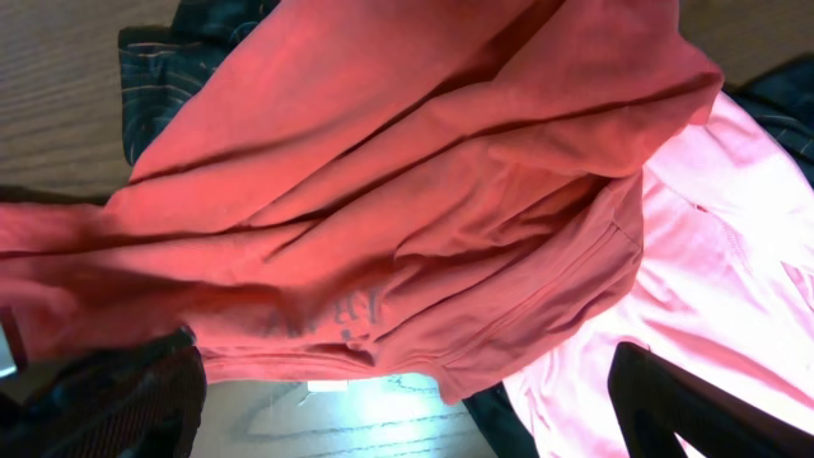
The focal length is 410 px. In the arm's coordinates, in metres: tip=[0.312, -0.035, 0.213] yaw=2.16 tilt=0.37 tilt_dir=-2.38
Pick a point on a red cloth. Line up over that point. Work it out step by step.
Red cloth: at (372, 218)
Where the gripper would land: (423, 257)
Error right in the image ≈ -0.038 m
Error up in the image ≈ 0.028 m
Image right, in the arm's axes = (cos(yaw), sin(yaw)) = (cos(2.16), sin(2.16)) = (-0.556, 0.831)
Image up, in the arm's axes = (-sin(yaw), cos(yaw)) = (-0.831, -0.556)
Move = error right · image right + error up · image up = -0.038 · (-0.556, 0.831) + 0.028 · (-0.831, -0.556) = (-0.002, -0.047) m
Goal = tip + move = (0.312, -0.035) + (-0.002, -0.047) = (0.310, -0.082) m
Length of the move = √((-0.002)² + (-0.047)²) = 0.047 m
Lined up before moving (within 0.02 m)? 0.047 ≥ 0.02, so no
